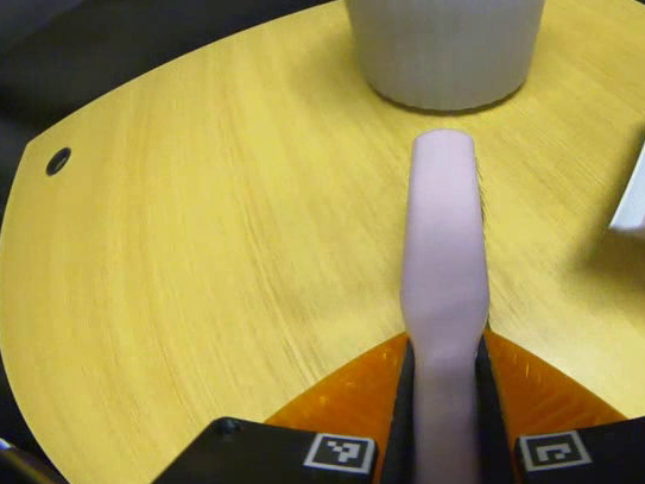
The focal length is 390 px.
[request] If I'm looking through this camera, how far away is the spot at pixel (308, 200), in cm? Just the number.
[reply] 32.0
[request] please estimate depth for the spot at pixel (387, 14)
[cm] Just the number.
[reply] 24.6
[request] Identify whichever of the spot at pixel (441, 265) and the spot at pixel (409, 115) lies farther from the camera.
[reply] spot at pixel (409, 115)
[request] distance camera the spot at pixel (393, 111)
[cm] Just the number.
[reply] 34.9
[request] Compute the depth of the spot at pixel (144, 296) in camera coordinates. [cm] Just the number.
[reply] 31.9
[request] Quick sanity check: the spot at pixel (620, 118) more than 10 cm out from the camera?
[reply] yes
